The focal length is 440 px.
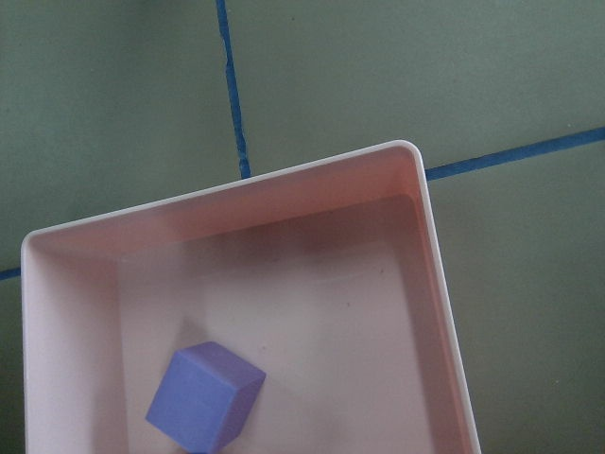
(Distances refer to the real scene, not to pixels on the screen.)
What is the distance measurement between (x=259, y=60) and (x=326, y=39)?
70mm

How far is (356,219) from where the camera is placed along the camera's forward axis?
38.1cm

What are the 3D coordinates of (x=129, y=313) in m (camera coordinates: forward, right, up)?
(0.435, -0.174, -0.088)

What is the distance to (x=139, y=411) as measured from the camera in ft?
1.363

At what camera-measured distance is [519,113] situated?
1.169ft

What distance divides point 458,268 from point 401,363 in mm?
90

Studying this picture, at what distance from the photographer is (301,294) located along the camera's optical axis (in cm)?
38.5

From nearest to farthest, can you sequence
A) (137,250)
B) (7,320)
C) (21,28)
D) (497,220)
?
(497,220)
(137,250)
(7,320)
(21,28)

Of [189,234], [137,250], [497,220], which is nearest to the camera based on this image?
[497,220]

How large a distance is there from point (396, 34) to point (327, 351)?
0.950 feet

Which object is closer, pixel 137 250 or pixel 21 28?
pixel 137 250

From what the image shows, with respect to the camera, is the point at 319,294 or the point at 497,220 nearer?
the point at 497,220

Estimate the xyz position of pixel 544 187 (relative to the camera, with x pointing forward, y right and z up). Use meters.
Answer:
(0.343, 0.189, 0.030)

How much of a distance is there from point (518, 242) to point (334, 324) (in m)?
0.162

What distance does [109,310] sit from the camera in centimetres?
42.5

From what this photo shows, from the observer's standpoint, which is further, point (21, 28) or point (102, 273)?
point (21, 28)

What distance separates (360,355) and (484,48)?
0.280 metres

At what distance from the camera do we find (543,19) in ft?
1.186

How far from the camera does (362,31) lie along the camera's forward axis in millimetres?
409

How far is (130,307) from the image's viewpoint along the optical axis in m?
0.435

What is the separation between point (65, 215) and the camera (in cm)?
48.2

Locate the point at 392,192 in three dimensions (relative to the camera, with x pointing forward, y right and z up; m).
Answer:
(0.365, 0.074, 0.028)
